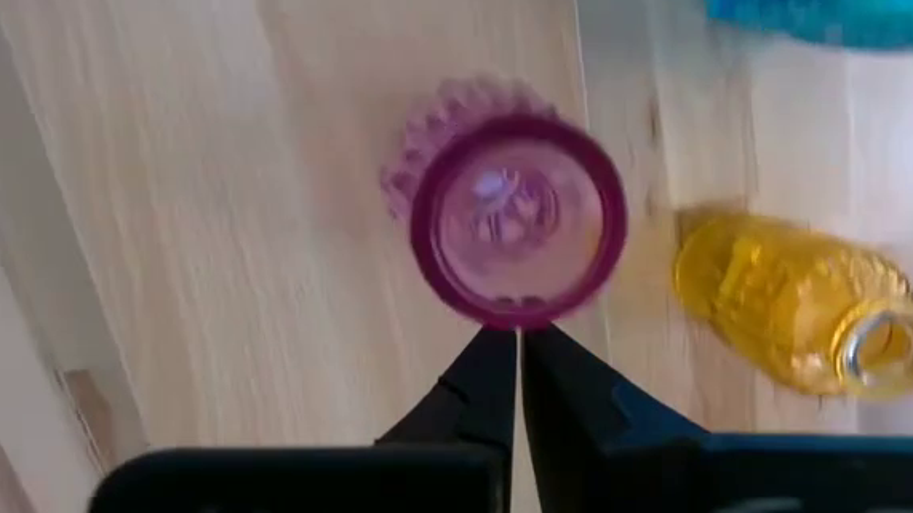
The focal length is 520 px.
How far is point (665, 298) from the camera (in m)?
0.263
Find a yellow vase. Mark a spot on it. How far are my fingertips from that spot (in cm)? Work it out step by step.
Where the fingertips would meet: at (517, 336), depth: about 10.9 cm
Yellow vase: at (792, 315), depth: about 18.3 cm
Forward = object depth - fingertip depth = 18.3 - 10.9 = 7.4 cm
Right of the fingertips: about 10.5 cm
Down from the fingertips: about 0.5 cm
Total distance = sqrt(forward^2 + right^2 + down^2) = sqrt(7.4^2 + 10.5^2 + 0.5^2) = 12.9 cm
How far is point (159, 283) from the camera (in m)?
0.199
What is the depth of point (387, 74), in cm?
18.7
